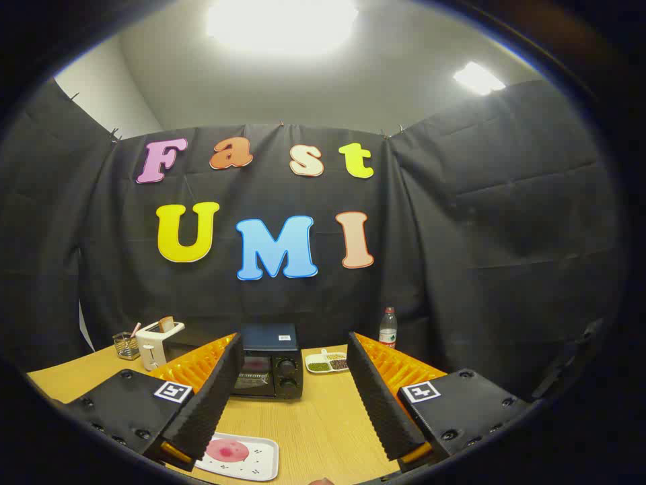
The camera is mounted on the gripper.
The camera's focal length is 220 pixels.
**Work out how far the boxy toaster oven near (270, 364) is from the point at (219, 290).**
Approx. 53.2 centimetres.

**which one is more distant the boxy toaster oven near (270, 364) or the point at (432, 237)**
The point at (432, 237).

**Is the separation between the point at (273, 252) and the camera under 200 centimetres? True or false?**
True.

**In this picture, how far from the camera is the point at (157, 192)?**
Approx. 80.8 centimetres.

